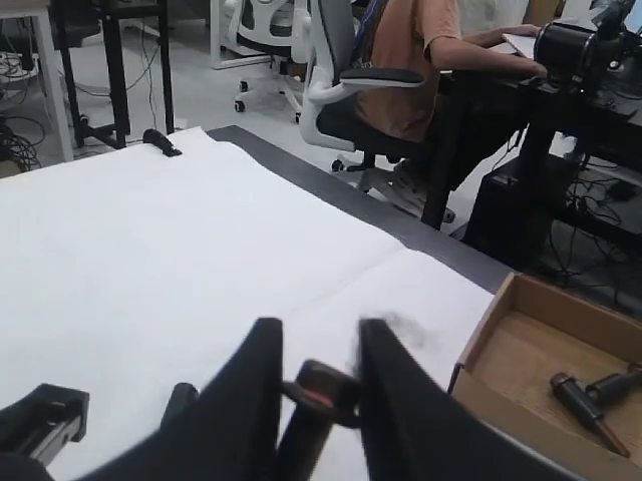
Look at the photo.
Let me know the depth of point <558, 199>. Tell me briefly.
Point <558, 199> sits 1.93 metres from the camera.
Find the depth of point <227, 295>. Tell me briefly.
The camera's distance to point <227, 295> comes out to 0.47 metres.
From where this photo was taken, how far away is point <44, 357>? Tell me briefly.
Point <44, 357> appears at a camera distance of 0.39 metres.
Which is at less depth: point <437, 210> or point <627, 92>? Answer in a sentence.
Point <437, 210> and point <627, 92> differ in depth, and the closer of them is point <627, 92>.
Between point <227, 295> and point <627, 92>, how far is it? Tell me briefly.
distance from point <627, 92> to point <227, 295> is roughly 1.22 metres
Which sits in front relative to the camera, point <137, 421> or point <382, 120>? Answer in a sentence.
When point <137, 421> and point <382, 120> are compared by distance to the camera, the closer is point <137, 421>.
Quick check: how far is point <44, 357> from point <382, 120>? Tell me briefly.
Point <44, 357> and point <382, 120> sit about 1.38 metres from each other.
